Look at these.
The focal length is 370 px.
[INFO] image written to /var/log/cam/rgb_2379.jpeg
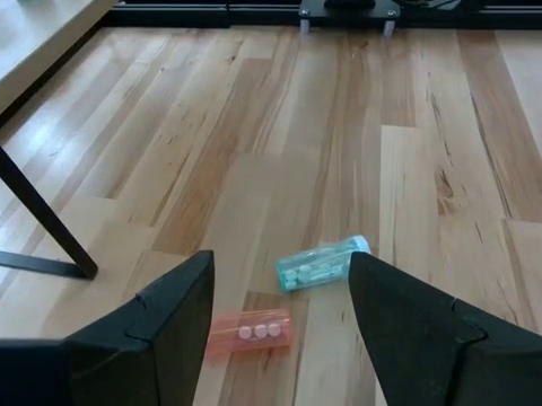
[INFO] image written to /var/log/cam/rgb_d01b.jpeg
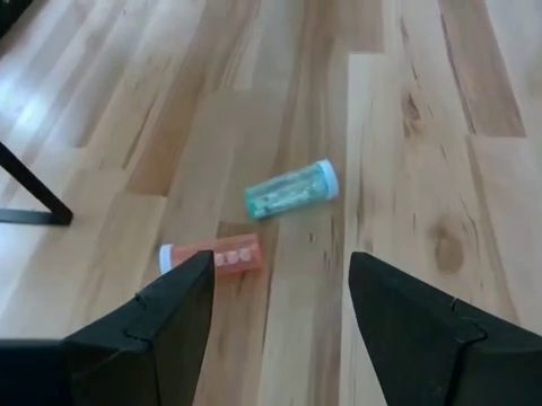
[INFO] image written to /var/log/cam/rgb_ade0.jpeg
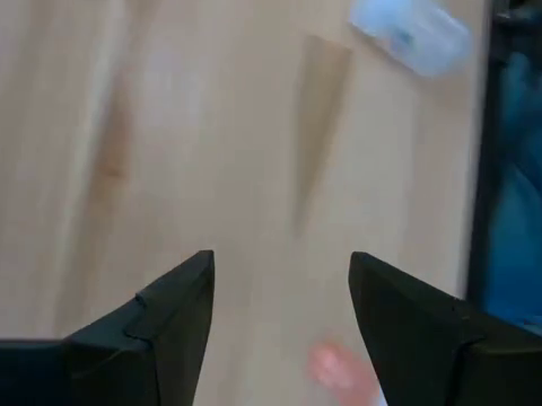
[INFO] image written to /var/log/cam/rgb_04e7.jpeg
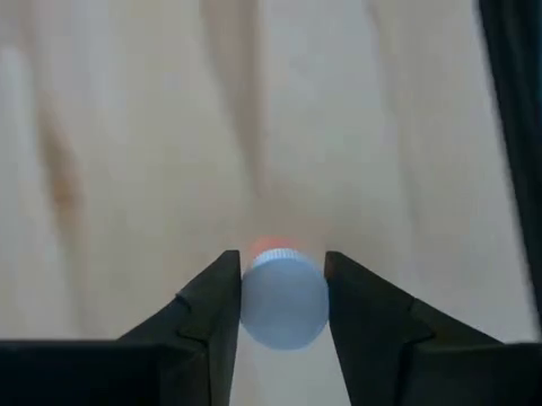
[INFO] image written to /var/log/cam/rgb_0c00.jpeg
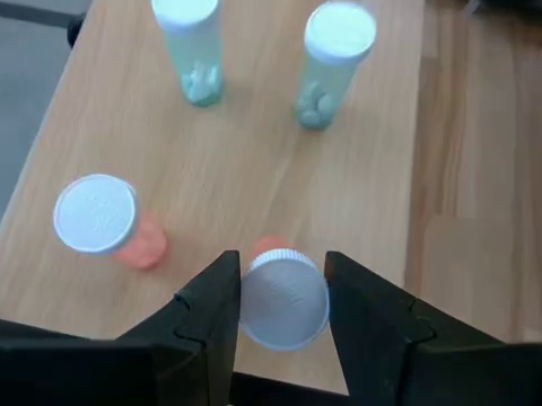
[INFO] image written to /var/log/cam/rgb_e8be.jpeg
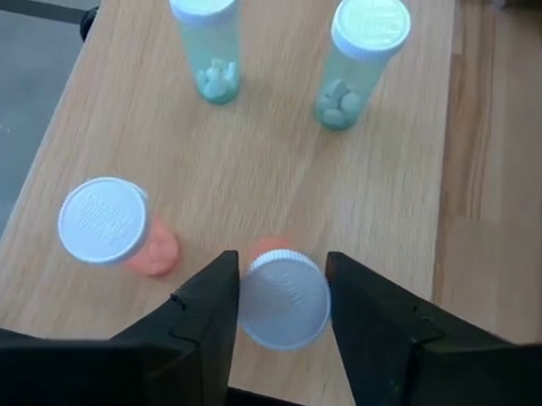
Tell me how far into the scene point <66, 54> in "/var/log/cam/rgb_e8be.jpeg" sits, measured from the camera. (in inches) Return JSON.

{"value_in": 50.3}

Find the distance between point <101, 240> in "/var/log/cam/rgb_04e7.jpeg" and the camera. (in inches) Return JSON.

{"value_in": 7.2}

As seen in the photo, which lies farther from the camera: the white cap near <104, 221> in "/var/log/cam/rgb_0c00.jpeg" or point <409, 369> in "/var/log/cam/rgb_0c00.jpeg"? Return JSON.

{"value": "white cap near <104, 221> in \"/var/log/cam/rgb_0c00.jpeg\""}

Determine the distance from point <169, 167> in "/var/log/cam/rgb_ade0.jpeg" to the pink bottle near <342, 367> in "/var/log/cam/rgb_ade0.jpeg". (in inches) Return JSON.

{"value_in": 5.8}

